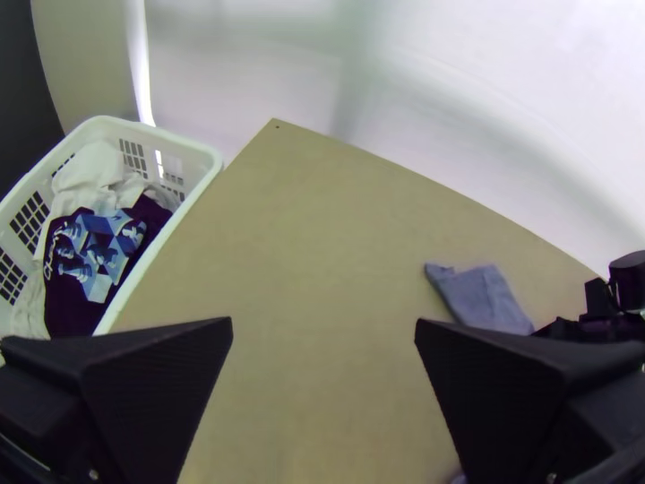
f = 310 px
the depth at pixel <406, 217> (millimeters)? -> Roughly 502 mm.
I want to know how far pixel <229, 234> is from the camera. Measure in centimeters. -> Roughly 42 cm from the viewpoint.
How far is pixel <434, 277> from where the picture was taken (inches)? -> Looks like 17 in.
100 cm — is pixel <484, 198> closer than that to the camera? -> yes
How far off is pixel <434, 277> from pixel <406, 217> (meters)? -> It comes to 0.12 m.
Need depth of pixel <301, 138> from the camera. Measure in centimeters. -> It's 57 cm away.
